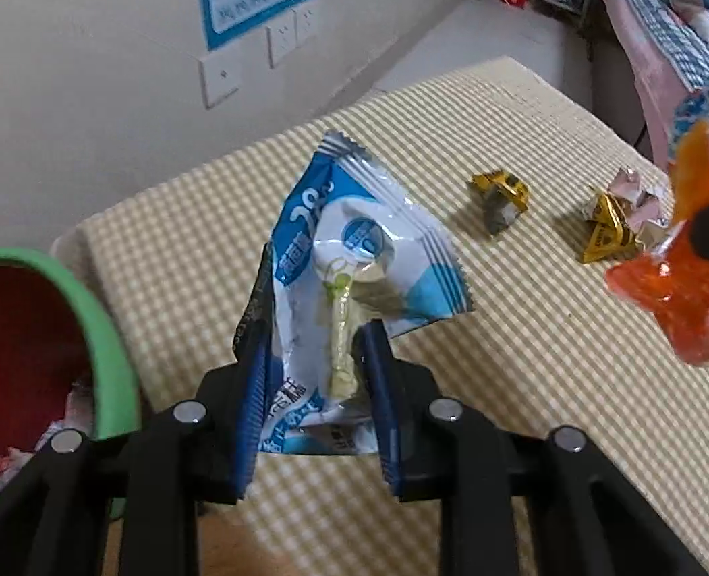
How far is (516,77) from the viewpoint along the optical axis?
1.470 ft

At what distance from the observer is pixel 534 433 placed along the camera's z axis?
0.759 ft

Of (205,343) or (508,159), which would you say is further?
(508,159)

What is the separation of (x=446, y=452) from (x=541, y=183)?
335 mm

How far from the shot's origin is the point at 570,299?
28.5 cm

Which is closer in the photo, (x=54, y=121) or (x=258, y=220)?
(x=258, y=220)

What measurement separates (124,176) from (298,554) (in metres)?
0.54

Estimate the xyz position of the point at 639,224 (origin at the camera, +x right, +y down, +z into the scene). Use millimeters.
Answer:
(246, -44, 294)

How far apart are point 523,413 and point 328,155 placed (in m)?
0.21

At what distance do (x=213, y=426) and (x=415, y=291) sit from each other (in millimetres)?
68

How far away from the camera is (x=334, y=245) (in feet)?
0.37

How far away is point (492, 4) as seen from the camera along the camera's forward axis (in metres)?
1.79

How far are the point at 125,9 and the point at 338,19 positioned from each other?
2.009ft

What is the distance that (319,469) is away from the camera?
21.3 cm

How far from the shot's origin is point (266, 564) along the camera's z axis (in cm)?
15.9

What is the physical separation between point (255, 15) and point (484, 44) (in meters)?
1.30

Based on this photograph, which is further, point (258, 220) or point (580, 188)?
point (580, 188)

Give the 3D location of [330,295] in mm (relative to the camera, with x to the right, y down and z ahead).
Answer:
(-6, 2, 107)

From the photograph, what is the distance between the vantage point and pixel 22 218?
383 millimetres

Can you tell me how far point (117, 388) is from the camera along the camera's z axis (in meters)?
0.20

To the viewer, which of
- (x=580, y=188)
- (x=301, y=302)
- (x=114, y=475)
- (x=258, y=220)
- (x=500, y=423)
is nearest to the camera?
(x=114, y=475)

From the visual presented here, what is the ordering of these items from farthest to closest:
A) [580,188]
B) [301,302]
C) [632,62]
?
[632,62] > [580,188] > [301,302]

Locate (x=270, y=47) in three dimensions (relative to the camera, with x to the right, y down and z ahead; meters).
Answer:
(-0.152, -0.446, 0.671)
